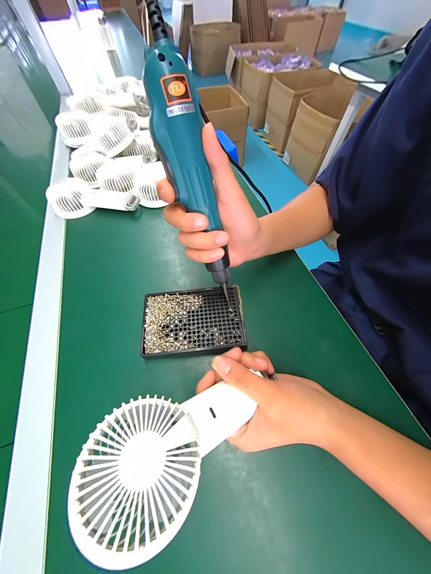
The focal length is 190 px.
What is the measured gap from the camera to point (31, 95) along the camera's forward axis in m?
1.27

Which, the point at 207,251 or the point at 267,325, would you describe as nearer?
the point at 207,251

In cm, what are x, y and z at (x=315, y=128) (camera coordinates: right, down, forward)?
(69.8, -111.0, 134.0)

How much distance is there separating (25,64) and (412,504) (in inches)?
92.68

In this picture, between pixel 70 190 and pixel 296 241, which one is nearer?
pixel 296 241

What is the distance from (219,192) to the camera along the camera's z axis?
0.19 m

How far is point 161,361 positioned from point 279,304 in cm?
18.6

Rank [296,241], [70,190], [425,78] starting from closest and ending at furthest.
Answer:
[425,78] < [296,241] < [70,190]

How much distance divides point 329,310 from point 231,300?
14.6cm

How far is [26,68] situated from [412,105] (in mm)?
2137

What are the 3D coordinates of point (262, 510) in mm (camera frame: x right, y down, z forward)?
(45, 217, 186)

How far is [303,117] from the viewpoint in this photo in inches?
53.61

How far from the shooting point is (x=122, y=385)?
0.767 feet

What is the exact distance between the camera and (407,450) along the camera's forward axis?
168 mm

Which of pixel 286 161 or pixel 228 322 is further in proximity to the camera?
pixel 286 161

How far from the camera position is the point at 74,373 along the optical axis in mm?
244

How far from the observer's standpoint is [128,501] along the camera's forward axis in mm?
112

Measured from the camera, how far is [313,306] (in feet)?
0.94

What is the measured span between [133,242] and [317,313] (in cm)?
33.7

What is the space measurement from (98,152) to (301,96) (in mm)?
1782

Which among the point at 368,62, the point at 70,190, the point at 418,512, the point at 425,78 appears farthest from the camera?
the point at 368,62

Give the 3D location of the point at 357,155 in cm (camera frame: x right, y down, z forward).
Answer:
(18.5, -17.1, 25.0)

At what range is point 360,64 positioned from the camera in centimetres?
83.0
